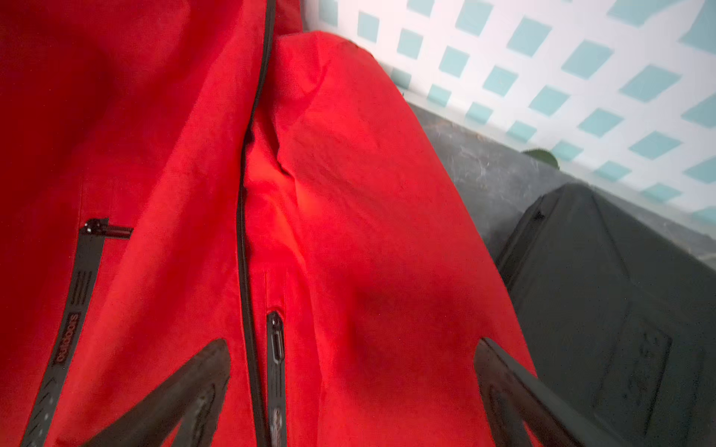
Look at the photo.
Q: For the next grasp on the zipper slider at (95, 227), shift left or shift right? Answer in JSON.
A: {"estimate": "left"}
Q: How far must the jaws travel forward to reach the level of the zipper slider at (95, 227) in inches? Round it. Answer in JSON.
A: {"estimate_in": 4}
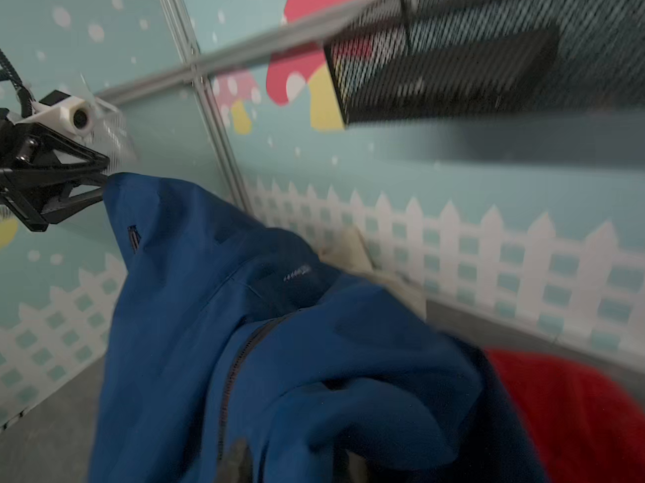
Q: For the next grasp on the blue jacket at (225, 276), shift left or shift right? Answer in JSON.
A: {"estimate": "left"}
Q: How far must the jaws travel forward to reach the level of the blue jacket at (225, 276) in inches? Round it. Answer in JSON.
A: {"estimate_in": 7}
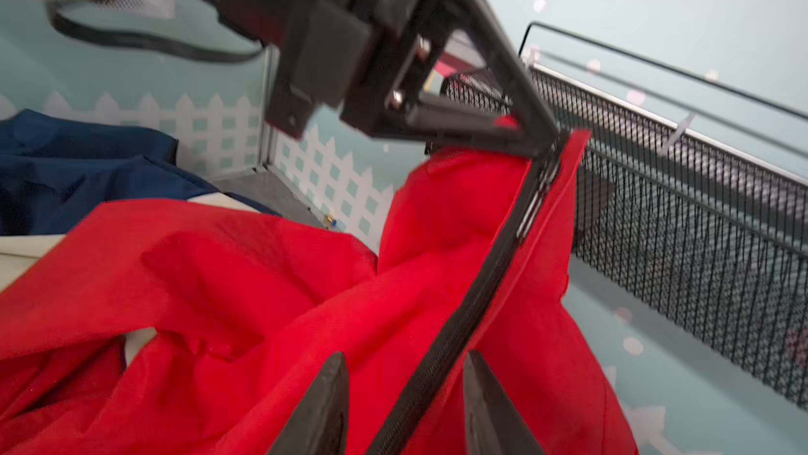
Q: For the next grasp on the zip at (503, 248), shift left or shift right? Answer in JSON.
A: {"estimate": "right"}
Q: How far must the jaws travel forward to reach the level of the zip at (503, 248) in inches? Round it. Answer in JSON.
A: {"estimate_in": 2}
